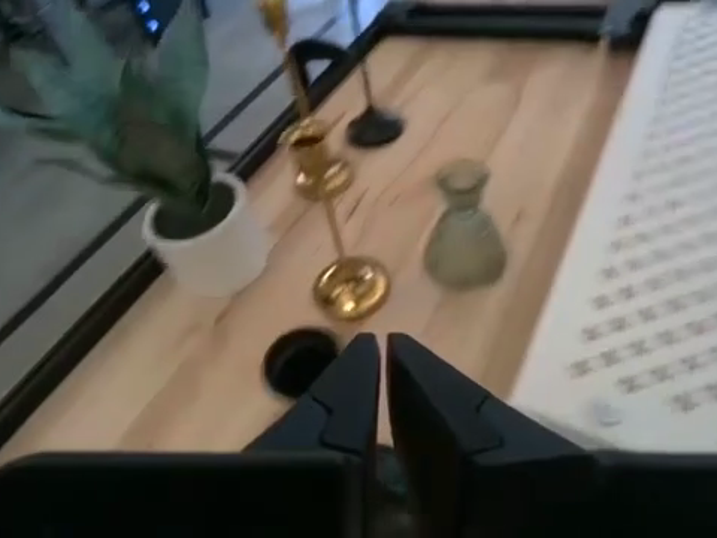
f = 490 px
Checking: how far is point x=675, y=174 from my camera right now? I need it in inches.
Approx. 9.5 in.
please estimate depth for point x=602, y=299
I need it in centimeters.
Approx. 20.0 cm.
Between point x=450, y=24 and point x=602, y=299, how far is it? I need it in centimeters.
Approx. 64.2 cm.
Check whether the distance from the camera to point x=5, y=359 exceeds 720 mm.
Yes.
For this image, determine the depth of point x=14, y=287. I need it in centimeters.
Approx. 191.0 cm.
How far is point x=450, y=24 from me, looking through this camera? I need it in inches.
Approx. 28.4 in.
